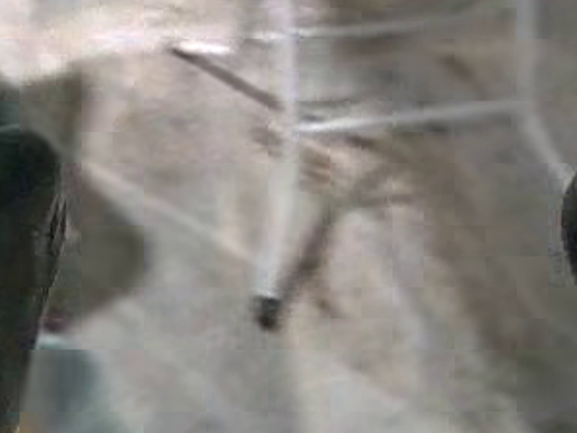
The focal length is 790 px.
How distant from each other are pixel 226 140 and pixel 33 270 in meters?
1.139

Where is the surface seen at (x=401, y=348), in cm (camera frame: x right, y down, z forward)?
(13.7, 15.8, 98.7)

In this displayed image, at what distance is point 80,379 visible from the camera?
0.634m

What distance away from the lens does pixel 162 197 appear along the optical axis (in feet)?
3.732

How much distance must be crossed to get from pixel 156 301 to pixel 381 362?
0.290 m

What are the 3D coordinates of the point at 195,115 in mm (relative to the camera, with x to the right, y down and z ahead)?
(-148, -162, 1256)

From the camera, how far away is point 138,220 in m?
1.108

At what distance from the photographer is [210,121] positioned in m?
1.250

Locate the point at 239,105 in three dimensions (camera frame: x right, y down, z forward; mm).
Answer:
(-78, -180, 1278)

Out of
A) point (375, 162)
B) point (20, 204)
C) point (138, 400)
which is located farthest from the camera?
point (375, 162)

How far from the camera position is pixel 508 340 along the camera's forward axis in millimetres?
1001

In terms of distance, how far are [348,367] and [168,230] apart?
1.032ft

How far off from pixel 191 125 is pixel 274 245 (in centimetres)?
31.9

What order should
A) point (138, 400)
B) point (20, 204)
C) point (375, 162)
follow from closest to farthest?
point (20, 204) → point (138, 400) → point (375, 162)

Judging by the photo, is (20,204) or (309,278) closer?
(20,204)

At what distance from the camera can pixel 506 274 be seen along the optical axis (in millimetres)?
1068

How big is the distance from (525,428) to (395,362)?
0.527 feet

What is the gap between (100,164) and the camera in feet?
3.867

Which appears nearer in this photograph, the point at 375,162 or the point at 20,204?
the point at 20,204

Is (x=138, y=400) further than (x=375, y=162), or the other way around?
(x=375, y=162)

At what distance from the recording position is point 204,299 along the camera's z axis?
102.4 centimetres

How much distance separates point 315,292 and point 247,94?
409mm

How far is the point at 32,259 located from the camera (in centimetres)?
8.9
